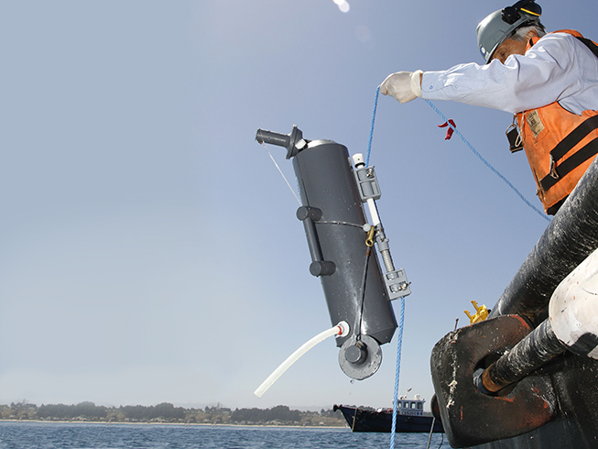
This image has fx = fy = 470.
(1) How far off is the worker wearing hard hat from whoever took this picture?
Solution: 1.69 m
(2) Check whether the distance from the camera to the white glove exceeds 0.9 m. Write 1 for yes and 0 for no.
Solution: 1
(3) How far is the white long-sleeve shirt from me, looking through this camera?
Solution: 1.65 m
